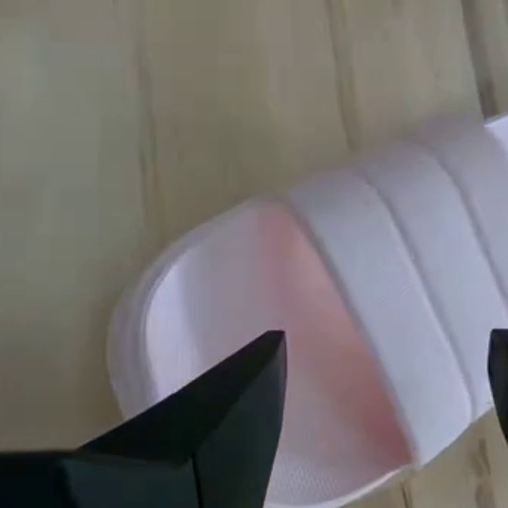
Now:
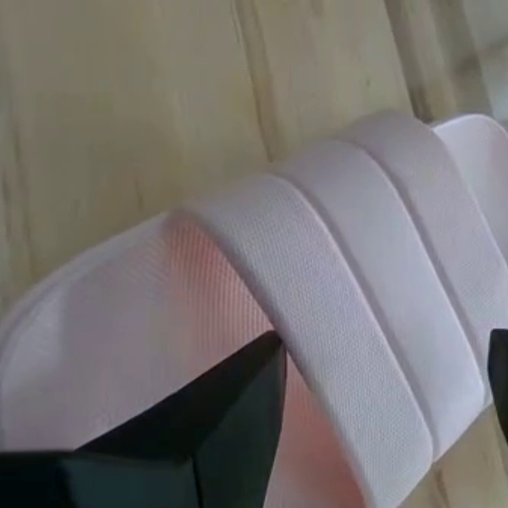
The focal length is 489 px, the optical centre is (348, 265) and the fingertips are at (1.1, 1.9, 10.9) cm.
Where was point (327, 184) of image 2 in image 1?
[395, 178]
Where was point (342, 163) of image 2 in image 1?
[409, 161]
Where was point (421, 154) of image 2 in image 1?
[481, 157]
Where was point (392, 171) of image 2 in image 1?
[453, 171]
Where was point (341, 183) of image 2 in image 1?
[406, 177]
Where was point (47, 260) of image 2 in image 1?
[172, 224]
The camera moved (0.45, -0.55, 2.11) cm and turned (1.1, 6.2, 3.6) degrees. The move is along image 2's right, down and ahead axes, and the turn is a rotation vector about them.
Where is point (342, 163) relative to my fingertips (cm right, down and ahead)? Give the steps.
In image 1: (409, 161)
Lens distortion: small
Corrected for the turn = (409, 161) rotated by (-1.1, -6.2, -3.6) degrees = (349, 170)
Disparity in x = 349 − 342 = 7 px, too small to triangulate
Estimated depth ≈ 11.7 cm
Right of the camera = (x − centre x) × depth / focal length = (342 − 348) × 11.7 / 489 = -0.1 cm
Down from the camera = (y − centre y) × depth / focal length = (163 − 265) × 11.7 / 489 = -2.4 cm
Offset = (right, down, depth) − fingertips = (-0.1, -2.4, 11.7) − (1.1, 1.9, 10.9) = (-1.2, -4.3, 0.8) cm
Between the fingers? no
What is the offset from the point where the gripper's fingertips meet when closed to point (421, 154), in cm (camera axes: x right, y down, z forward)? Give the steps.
In image 1: (481, 157)
Lens distortion: small
Corrected for the turn = (481, 157) rotated by (-1.1, -6.2, -3.6) degrees = (419, 163)
Disparity in y = 163 − 154 = 9 px, too small to triangulate
Estimated depth ≈ 12.8 cm
Right of the camera = (x − centre x) × depth / focal length = (421 − 348) × 12.8 / 489 = 1.9 cm
Down from the camera = (y − centre y) × depth / focal length = (154 − 265) × 12.8 / 489 = -2.9 cm
Offset = (right, down, depth) − fingertips = (1.9, -2.9, 12.8) − (1.1, 1.9, 10.9) = (0.8, -4.8, 1.9) cm
Between the fingers? no
